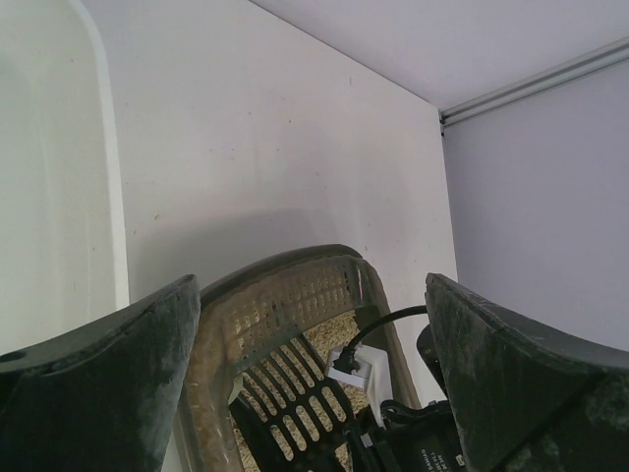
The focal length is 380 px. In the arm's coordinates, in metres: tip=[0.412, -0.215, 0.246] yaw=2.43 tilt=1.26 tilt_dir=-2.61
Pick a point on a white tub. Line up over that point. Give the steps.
White tub: pixel (62, 230)
Where the gripper would land: (115, 310)
Offset right in the picture ≈ -0.045 m
Offset up in the picture ≈ 0.057 m
Picture right, in the arm's axes = (cos(yaw), sin(yaw)) = (cos(2.43), sin(2.43)) = (-0.757, 0.653)
Picture up, in the arm's axes = (-sin(yaw), cos(yaw)) = (-0.653, -0.757)
Move = offset right * picture right + offset up * picture up = -0.045 * (-0.757, 0.653) + 0.057 * (-0.653, -0.757) = (-0.003, -0.073) m
Goal = tip + move = (0.412, -0.215) + (-0.003, -0.073) = (0.409, -0.288) m
Length of the move = sqrt((-0.003)^2 + (-0.073)^2) = 0.073 m
Lined up before moving (within 0.02 m)? 0.073 >= 0.02, so no
